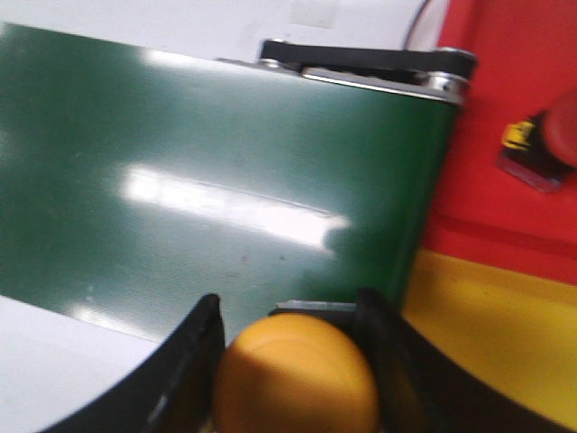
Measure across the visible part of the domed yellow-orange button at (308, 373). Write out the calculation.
True size: about 3.2 cm
Endpoints: (216, 373), (370, 373)
Size in the image = 370 - 216 = 154 px
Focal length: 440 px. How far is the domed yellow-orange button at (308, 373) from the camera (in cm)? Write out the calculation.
Depth = focal length * true size / size in the image = 440 * 3.2 / 154 = 9.1 cm
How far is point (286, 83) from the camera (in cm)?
22.6
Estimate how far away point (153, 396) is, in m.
0.071
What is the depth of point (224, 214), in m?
0.227
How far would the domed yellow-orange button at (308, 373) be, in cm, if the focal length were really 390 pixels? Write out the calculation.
Depth = focal length * true size / size in the image = 390 * 3.2 / 154 = 8.1 cm
